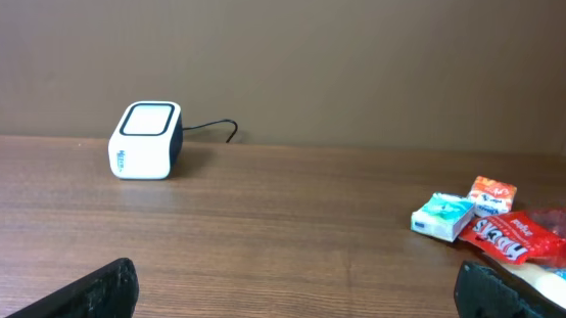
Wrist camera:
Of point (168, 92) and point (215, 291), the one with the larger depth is point (168, 92).
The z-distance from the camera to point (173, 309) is 31 centimetres.
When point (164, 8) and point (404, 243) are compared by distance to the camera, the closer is point (404, 243).
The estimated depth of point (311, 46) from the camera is 57 centimetres.
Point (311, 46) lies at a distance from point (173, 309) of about 45 centimetres.
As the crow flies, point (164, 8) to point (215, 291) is 47 centimetres.
